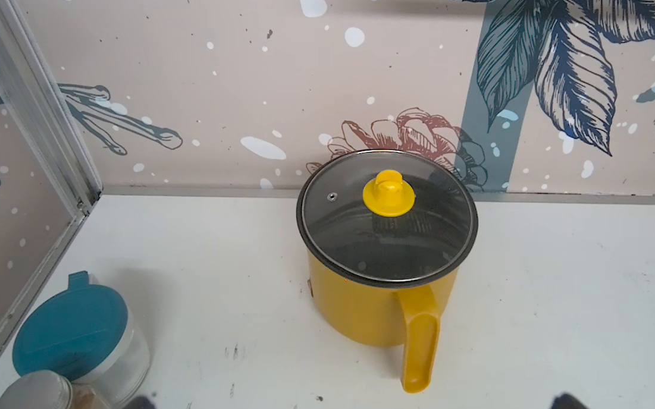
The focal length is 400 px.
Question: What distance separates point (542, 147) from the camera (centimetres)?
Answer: Looks like 55.6 centimetres.

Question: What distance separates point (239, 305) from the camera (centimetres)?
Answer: Looks like 45.8 centimetres.

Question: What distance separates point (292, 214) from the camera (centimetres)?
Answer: Looks like 55.2 centimetres.

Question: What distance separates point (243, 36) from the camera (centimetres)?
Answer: Looks like 47.6 centimetres.

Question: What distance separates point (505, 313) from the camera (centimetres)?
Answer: Looks like 44.2 centimetres.

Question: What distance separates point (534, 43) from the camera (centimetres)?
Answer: Looks like 46.6 centimetres.

